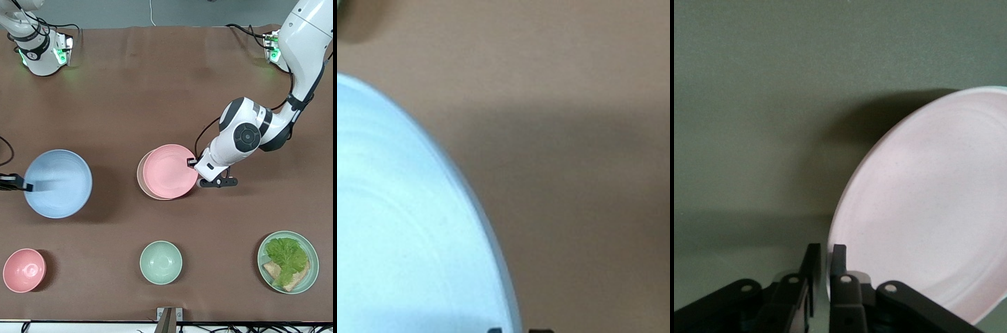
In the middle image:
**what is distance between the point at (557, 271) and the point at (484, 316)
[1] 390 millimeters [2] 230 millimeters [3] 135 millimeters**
[2]

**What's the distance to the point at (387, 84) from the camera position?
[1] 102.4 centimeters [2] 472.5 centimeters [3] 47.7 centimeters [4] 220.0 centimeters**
[3]

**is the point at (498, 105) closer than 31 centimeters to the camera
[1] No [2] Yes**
[1]

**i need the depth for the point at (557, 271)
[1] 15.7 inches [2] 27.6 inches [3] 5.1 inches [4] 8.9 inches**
[1]

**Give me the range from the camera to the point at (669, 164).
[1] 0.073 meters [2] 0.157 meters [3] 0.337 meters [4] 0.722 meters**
[3]

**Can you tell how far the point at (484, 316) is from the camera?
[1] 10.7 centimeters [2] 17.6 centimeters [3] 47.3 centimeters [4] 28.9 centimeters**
[2]

